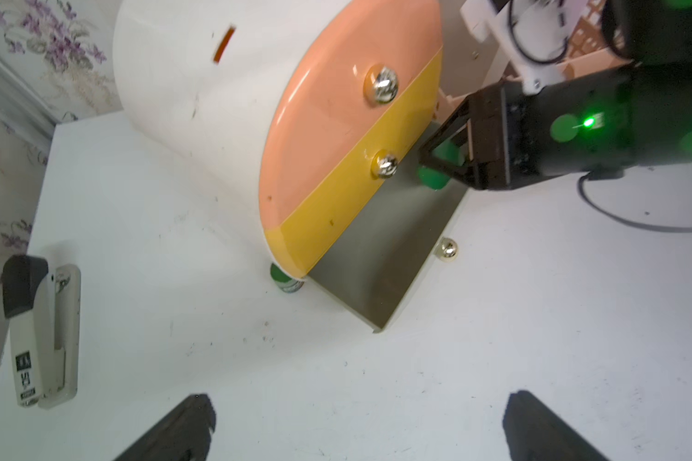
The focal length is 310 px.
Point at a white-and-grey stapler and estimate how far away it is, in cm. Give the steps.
Location: (42, 332)
Endpoints: (39, 405), (42, 257)
Span in the image = sqrt((42 - 39)^2 + (405 - 257)^2) = 148 px
Real span ≈ 14.5 cm
Depth = focal length * real span / span in the image = 310 * 14.5 / 148 = 30.4 cm
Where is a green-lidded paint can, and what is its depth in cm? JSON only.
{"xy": [433, 179], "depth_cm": 28.7}
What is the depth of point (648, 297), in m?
0.339
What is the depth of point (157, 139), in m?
0.240
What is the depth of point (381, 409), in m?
0.304
